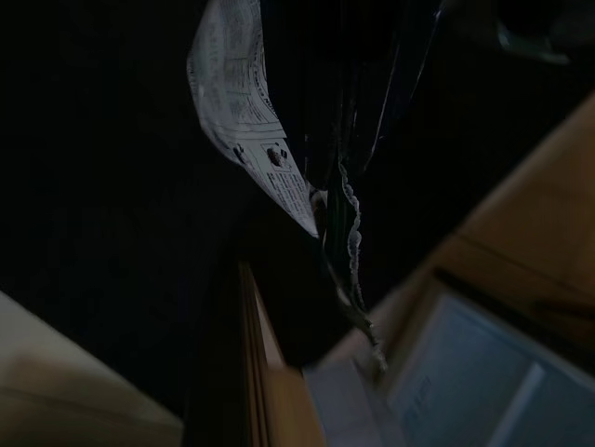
greater camera distance (pixel [517, 283], pixel [371, 115]) = pixel [517, 283]
camera proximity pixel [344, 372] vs pixel [310, 93] = pixel [310, 93]
pixel [493, 279] camera depth (m) = 0.820
viewer distance to pixel [568, 233] (m) = 0.836
